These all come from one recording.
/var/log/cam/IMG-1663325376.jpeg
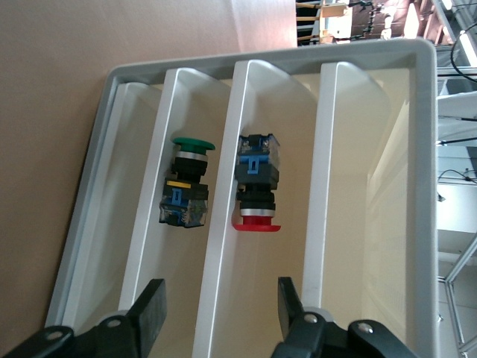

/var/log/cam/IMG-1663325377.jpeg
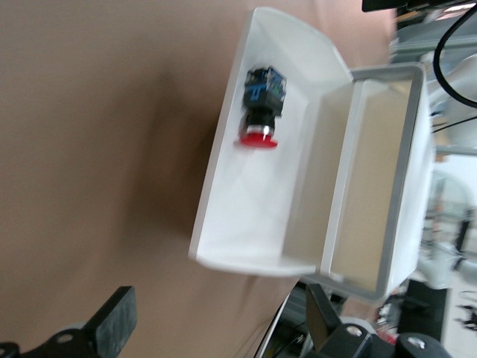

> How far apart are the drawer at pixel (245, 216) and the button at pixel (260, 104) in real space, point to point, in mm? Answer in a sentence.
The distance is about 126 millimetres.
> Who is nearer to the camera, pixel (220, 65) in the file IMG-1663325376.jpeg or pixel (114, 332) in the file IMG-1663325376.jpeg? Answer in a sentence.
Pretty sure it's pixel (114, 332) in the file IMG-1663325376.jpeg.
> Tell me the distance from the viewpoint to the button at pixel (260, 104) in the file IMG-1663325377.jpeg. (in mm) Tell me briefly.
Close to 288 millimetres.
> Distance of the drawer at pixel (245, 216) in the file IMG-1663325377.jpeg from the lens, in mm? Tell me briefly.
Estimated at 333 millimetres.
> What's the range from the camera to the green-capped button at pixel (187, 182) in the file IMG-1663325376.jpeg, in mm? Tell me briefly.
Looks like 244 millimetres.
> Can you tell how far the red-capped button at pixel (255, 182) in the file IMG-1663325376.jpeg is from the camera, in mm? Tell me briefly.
Looks like 222 millimetres.
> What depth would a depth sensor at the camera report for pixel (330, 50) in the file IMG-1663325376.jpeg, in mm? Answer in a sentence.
Its depth is about 215 millimetres.
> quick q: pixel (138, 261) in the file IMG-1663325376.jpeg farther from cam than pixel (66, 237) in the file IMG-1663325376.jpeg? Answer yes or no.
no
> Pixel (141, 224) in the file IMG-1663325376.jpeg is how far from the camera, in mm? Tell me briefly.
Roughly 228 millimetres from the viewpoint.
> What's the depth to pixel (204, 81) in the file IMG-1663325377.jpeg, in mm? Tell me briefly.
Close to 449 millimetres.
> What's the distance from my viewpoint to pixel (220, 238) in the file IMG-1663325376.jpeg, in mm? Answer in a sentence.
The depth is 204 millimetres.
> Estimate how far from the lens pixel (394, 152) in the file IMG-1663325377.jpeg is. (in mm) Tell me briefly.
332 millimetres, roughly.
